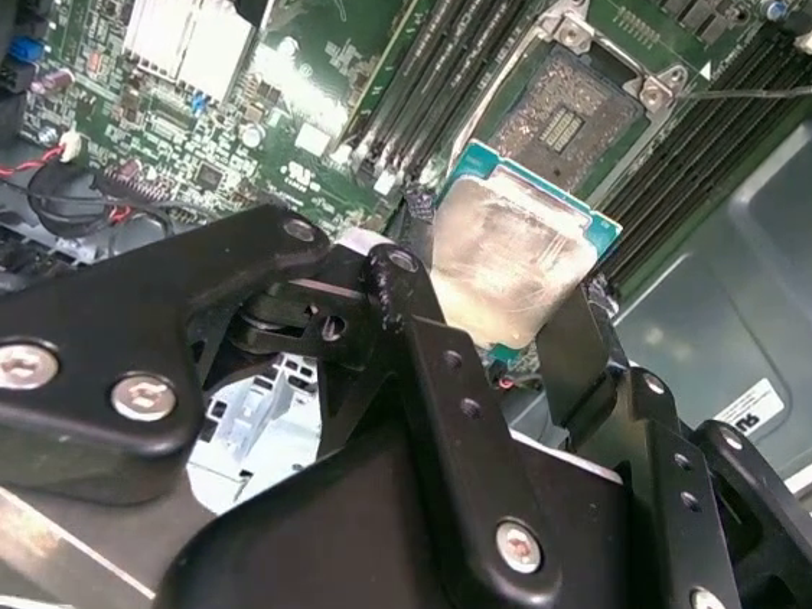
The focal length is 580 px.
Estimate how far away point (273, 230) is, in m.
0.100
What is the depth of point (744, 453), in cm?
10.8
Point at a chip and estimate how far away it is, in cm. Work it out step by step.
Pixel: (522, 240)
Edges: (434, 215), (565, 294)
Size in the image = √((565 - 434)² + (294 - 215)²) = 153 px
Real size ≈ 4.0 cm
Distance from the camera = focal length × real size / size in the image = 580 × 4.0 / 153 = 15.2 cm
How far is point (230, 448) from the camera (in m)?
0.289
